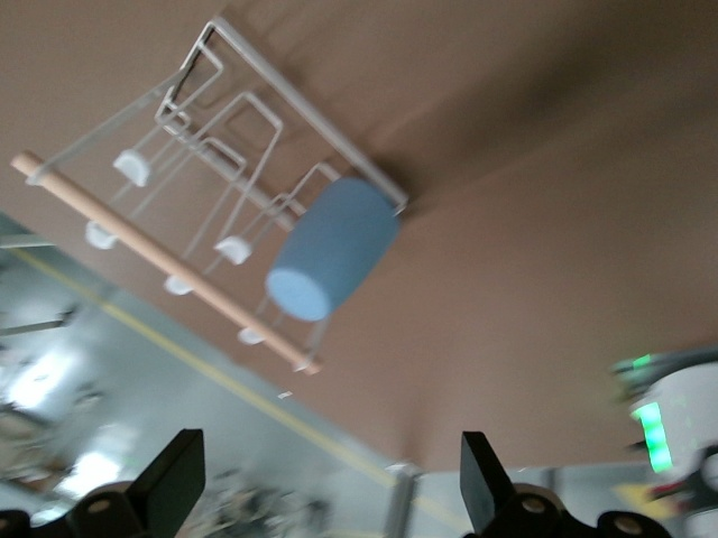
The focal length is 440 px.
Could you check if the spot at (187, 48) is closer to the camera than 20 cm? No
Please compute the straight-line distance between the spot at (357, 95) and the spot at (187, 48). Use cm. It comes to 15.0 cm.
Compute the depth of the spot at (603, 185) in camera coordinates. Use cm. The spot at (603, 185) sits about 35.1 cm away.
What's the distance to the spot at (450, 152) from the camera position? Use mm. The depth is 369 mm.
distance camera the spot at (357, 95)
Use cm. Roughly 35.3 cm from the viewpoint.
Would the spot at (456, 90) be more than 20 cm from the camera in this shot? Yes
